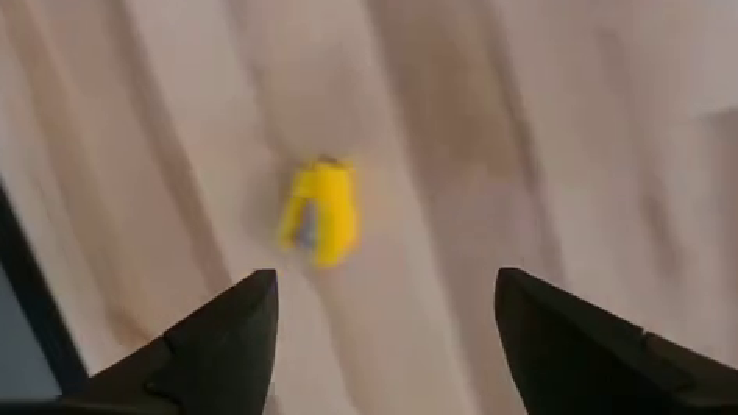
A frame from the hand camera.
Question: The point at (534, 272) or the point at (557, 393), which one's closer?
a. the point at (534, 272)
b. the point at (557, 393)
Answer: b

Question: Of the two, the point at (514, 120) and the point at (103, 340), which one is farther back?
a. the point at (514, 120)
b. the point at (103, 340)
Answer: b

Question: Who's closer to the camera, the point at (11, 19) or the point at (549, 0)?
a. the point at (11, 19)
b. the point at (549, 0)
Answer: b

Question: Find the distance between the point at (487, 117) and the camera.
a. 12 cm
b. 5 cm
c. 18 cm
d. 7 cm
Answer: c

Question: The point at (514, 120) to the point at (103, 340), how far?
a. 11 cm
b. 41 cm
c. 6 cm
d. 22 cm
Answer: d

